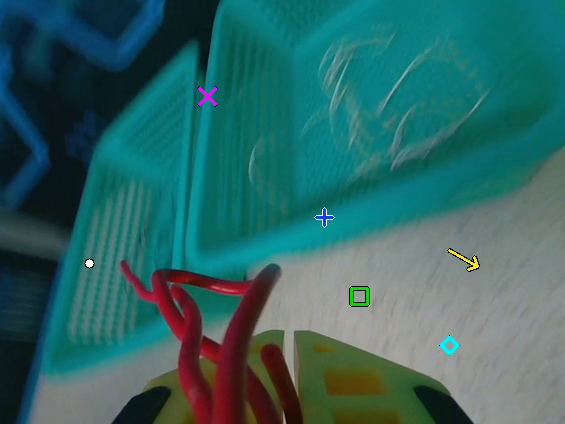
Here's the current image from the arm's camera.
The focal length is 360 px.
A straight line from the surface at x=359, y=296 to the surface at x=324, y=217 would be 114 millimeters long.
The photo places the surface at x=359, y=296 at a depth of 283 millimeters.
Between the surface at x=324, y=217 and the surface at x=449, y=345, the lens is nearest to the surface at x=324, y=217.
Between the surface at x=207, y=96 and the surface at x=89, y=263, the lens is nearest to the surface at x=207, y=96.
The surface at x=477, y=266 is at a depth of 232 millimeters.
